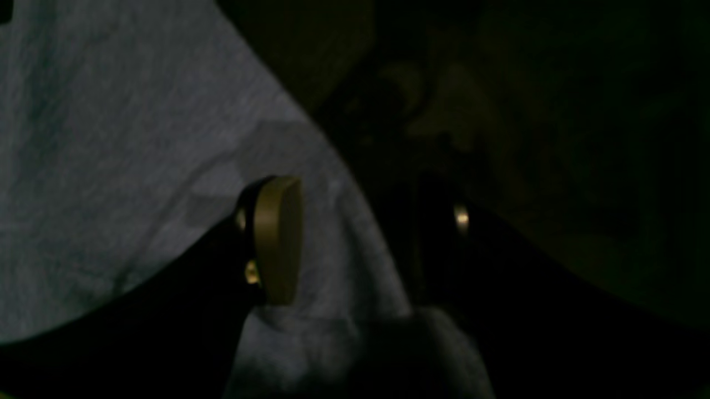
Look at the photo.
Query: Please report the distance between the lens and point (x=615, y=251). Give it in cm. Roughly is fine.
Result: roughly 13 cm
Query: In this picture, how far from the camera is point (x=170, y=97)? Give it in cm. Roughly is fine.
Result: roughly 13 cm
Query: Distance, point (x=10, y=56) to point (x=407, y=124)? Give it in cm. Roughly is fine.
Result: roughly 17 cm
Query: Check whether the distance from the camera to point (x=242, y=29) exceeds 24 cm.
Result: no
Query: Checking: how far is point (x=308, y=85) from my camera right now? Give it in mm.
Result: roughly 123 mm
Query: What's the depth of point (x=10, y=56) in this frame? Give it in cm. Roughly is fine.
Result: roughly 13 cm
